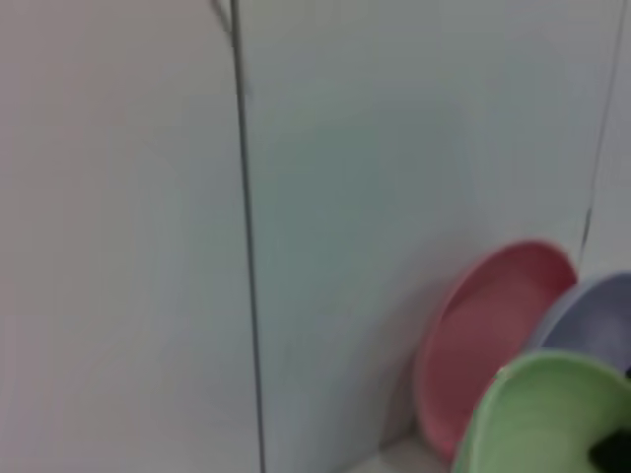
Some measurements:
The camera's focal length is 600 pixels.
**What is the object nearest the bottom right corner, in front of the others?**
It is a light green plate or shallow bowl.

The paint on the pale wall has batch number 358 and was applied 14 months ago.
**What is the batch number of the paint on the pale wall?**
Batch number 358.

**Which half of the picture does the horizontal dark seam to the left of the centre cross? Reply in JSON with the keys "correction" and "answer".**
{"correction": "The dark seam left of the centre is close to vertical, not horizontal.", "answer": "It runs from the top of the picture to the bottom, through both the upper and lower halves."}

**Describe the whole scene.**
A blurry close view shows pale wall panels with dark seams between them. At the lower right, three rounded dishes in pink, lavender and light green overlap, tilted upright. Something black pokes in at the right edge, probably part of the gripper.

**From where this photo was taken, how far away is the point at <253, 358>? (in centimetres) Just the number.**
42.8

